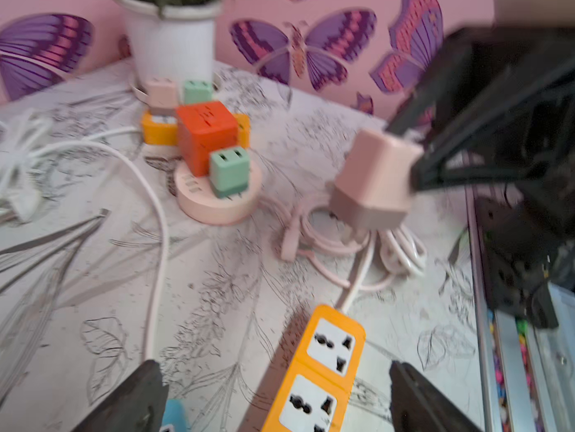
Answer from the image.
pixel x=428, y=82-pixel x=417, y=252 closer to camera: pixel x=428, y=82
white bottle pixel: not found
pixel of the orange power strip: x=317, y=388
